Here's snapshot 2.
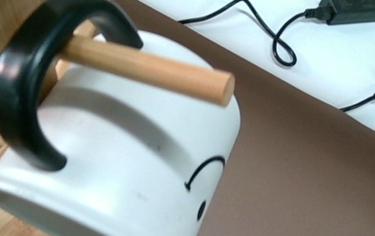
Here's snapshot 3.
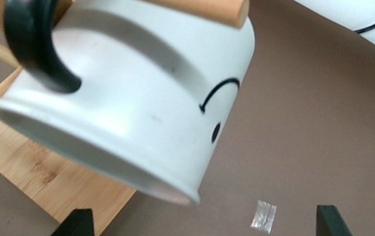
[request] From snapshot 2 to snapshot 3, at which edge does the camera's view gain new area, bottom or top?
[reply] bottom
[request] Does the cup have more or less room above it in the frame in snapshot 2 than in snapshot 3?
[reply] more
